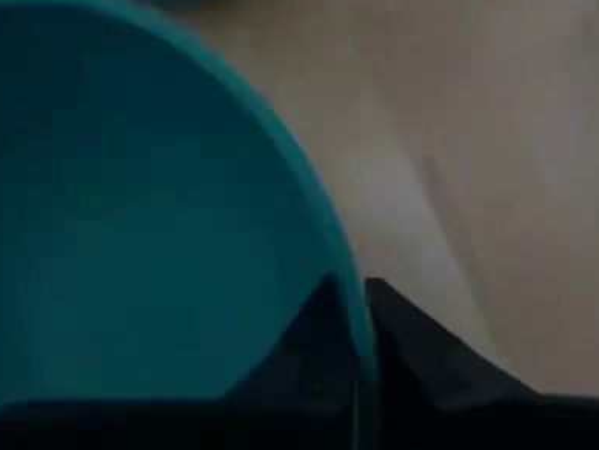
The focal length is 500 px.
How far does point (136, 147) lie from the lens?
0.135 metres

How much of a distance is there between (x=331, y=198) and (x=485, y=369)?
140mm

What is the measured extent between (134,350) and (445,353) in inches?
4.07

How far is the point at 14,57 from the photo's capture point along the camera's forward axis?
0.412ft

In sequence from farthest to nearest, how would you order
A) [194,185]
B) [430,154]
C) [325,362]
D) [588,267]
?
[430,154] > [588,267] > [194,185] > [325,362]

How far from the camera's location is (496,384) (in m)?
0.062

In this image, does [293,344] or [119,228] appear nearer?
[293,344]

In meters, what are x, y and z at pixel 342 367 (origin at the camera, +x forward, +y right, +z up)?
(0.067, 0.006, -0.019)

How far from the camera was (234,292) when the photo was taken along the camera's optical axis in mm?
133

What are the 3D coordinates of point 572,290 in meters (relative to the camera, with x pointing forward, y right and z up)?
(0.168, 0.092, -0.022)

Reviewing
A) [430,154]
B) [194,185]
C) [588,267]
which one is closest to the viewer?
[194,185]

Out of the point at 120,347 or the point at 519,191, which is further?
the point at 519,191

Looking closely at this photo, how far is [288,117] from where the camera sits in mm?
216

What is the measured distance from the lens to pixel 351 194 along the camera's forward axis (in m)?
0.200

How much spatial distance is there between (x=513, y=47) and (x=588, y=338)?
0.108 m

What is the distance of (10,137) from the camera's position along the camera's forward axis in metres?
0.140

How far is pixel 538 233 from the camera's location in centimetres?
17.5

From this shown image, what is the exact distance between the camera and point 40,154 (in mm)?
142

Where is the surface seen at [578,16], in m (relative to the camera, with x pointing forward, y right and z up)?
(0.180, 0.102, 0.077)

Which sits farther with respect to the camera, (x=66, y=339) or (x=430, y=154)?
(x=430, y=154)

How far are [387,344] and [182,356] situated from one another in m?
0.081

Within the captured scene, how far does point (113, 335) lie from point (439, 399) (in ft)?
0.375

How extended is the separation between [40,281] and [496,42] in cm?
18.1
